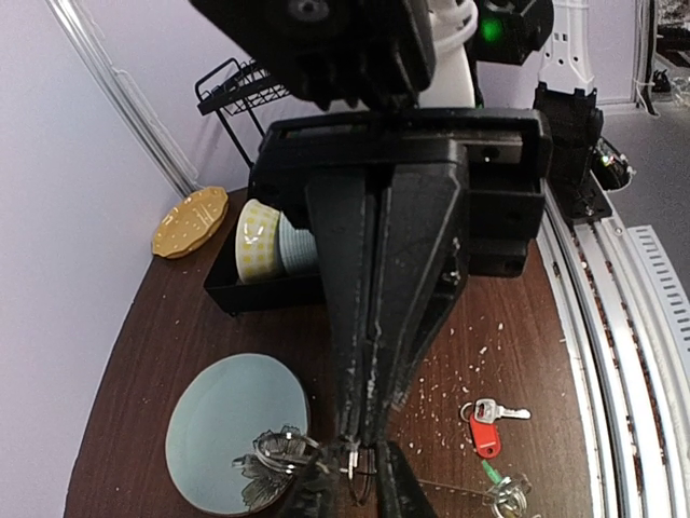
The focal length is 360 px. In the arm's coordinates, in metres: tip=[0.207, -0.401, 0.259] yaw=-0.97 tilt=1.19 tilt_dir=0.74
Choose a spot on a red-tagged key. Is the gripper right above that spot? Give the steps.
Red-tagged key: at (485, 434)
Going straight down, the gripper lands at: (359, 455)
Offset right in the image ≈ 0.039 m
Offset up in the image ≈ 0.063 m
Image right, in the arm's axes = (cos(yaw), sin(yaw)) = (cos(-0.97), sin(-0.97)) = (0.565, -0.825)
Image up, in the arm's axes = (-sin(yaw), cos(yaw)) = (0.825, 0.565)
Move = offset right × image right + offset up × image up = 0.039 × (0.565, -0.825) + 0.063 × (0.825, 0.565) = (0.074, 0.003) m
Goal = tip + move = (0.207, -0.401) + (0.074, 0.003) = (0.281, -0.398) m
Length of the move = √(0.074² + 0.003²) = 0.074 m
Lined up (within 0.02 m)? 0.074 ≥ 0.02, so no
